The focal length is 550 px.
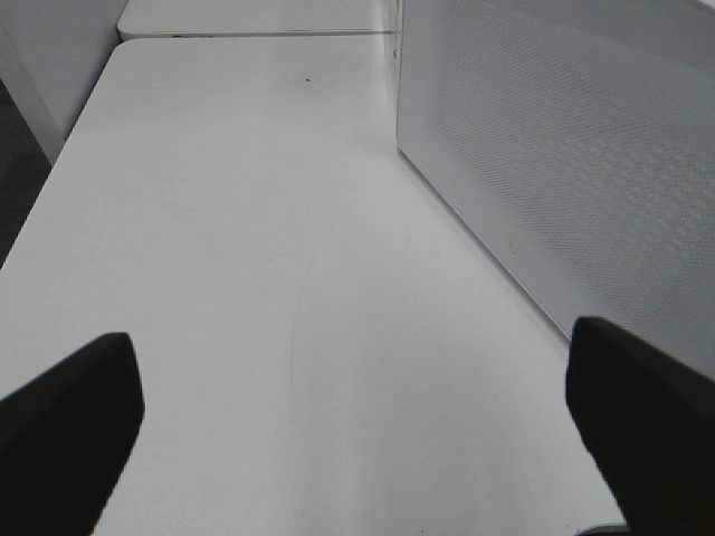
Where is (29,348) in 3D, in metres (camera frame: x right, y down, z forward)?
(-0.238, 0.077, 0.407)

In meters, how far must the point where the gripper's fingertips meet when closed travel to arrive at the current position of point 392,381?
0.271

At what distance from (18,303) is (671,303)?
1.494 ft

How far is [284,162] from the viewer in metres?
0.543

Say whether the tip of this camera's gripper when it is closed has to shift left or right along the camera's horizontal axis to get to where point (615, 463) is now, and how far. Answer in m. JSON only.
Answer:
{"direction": "right", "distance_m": 0.049}

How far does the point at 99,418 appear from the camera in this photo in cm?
10.4

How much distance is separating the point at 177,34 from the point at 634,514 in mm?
747

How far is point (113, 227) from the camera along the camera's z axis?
0.489m

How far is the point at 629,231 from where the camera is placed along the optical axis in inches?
12.20

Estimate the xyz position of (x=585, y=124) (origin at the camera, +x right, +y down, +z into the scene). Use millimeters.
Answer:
(129, -67, 312)

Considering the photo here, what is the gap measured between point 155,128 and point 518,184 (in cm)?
38.7

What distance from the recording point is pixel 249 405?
37.3 cm

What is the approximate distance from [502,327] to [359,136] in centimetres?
25.6

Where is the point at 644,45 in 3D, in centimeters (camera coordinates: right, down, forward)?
(13.5, -9.3, 26.1)

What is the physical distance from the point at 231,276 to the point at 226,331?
0.052 m

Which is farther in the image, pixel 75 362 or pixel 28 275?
pixel 28 275

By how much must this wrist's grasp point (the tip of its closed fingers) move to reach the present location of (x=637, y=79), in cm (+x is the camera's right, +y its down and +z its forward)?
(13.8, -11.2, 15.1)

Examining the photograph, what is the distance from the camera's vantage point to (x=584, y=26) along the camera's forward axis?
0.947 feet

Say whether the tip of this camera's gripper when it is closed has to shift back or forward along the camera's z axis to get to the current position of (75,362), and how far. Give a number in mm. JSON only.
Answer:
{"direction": "back", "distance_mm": 19}

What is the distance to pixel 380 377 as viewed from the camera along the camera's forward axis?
1.264ft

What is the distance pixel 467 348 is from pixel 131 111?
0.445 metres

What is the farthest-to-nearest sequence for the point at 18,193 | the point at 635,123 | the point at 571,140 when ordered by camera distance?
the point at 18,193 > the point at 571,140 > the point at 635,123

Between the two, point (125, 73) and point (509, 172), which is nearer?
point (509, 172)

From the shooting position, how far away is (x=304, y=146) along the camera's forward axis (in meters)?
0.558

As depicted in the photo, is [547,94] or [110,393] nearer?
[110,393]

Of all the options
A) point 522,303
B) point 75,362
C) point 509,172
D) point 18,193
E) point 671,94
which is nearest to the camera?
point 75,362

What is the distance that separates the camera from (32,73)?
543 mm
